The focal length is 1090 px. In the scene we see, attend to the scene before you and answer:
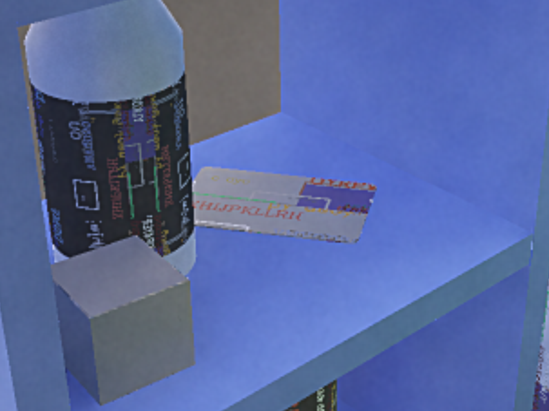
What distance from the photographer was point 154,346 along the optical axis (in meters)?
0.385

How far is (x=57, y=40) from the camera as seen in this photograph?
39.3 centimetres

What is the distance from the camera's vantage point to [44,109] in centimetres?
40.8

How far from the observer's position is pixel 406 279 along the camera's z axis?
0.445 meters

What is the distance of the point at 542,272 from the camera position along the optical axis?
0.493 metres

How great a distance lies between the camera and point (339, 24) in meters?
0.528

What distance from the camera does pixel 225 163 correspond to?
537 millimetres
